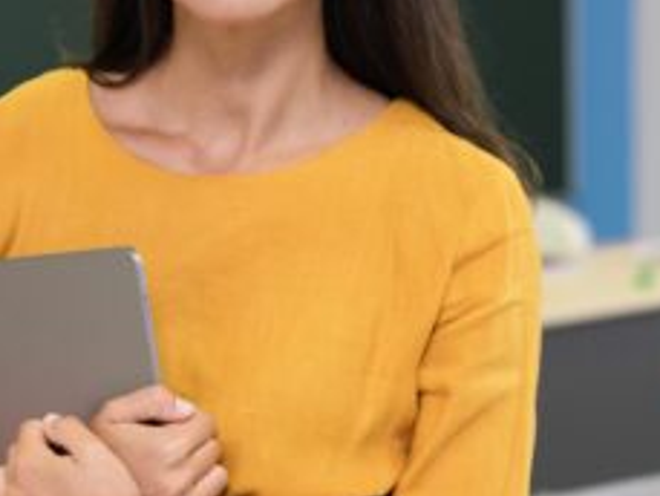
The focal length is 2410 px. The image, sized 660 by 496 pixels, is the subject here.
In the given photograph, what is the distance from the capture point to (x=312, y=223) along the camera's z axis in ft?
4.58

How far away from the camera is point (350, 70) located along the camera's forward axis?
1.46 metres

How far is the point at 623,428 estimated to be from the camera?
511cm

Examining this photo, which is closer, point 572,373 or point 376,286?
point 376,286

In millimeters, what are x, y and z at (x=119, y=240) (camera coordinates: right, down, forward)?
(-122, -4, 1403)

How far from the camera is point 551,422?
4.88m

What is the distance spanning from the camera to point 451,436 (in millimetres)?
1360

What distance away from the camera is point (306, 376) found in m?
1.37

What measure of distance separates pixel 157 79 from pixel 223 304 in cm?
15

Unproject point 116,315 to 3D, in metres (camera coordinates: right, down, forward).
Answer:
(-0.12, 0.04, 1.31)

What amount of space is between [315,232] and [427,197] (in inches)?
2.7

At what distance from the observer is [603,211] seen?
7521 millimetres

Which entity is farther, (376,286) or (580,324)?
(580,324)

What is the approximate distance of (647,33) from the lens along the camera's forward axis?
296 inches

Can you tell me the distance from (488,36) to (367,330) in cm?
559

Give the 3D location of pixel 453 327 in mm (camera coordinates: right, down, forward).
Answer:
(71, 45, 1371)

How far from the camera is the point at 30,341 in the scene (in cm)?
132

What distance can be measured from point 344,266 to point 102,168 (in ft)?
0.50

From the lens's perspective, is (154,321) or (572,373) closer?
(154,321)

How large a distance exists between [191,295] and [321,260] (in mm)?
78

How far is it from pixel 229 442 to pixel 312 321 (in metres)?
0.08
